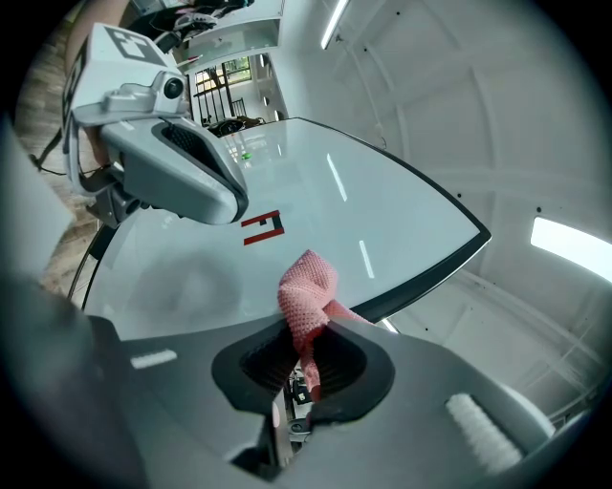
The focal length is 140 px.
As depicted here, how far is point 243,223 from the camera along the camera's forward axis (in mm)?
191

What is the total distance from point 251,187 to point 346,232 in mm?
193

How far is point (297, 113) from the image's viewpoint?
280.9 cm

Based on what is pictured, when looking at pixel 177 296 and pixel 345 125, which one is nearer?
pixel 177 296

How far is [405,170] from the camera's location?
0.248 m

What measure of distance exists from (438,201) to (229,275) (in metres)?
0.320

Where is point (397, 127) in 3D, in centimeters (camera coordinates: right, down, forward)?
(161.0, -204.1, 193.2)

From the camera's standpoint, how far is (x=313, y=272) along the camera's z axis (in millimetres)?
109

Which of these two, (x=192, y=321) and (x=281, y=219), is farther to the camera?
(x=281, y=219)

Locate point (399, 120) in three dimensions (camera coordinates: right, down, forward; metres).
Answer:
(1.610, -2.116, 1.829)

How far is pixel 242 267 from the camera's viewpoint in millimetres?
148

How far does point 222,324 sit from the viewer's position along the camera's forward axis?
11.3 cm

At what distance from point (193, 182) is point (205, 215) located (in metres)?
0.020

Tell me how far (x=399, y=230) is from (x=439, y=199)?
0.422 ft

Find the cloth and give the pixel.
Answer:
(308,292)

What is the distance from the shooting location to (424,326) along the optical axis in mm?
2239

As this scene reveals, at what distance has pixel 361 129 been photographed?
8.884 feet

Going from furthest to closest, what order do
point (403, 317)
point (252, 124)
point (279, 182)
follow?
1. point (403, 317)
2. point (252, 124)
3. point (279, 182)
